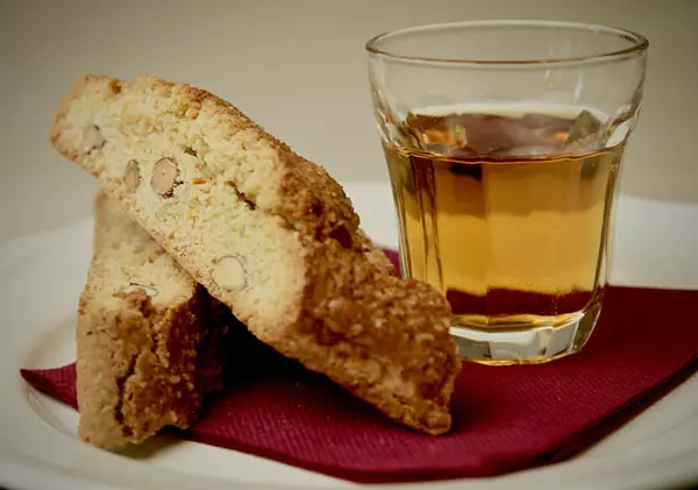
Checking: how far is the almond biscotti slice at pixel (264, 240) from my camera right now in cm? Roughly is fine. 30 cm.
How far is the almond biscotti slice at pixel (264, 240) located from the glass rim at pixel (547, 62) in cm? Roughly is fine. 8 cm.
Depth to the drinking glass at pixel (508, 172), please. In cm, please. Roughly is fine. 33 cm.
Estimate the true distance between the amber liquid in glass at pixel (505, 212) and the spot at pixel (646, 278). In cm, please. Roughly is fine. 8 cm.
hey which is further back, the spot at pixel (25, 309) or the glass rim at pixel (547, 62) The spot at pixel (25, 309).
